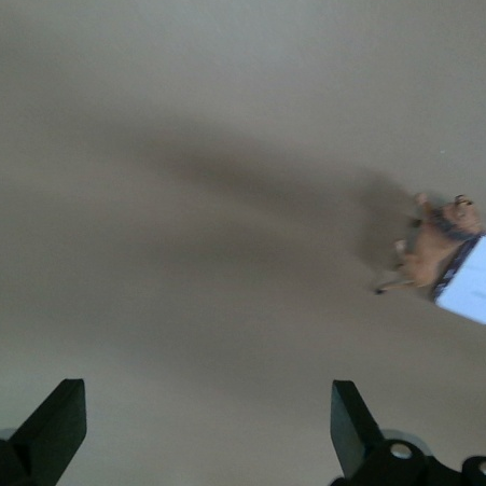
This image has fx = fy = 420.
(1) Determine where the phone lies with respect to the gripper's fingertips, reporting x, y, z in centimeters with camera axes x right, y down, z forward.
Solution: (25.6, -1.5, 24.4)
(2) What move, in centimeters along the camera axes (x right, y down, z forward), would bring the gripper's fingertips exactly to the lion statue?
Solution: (18.1, -5.1, 20.0)
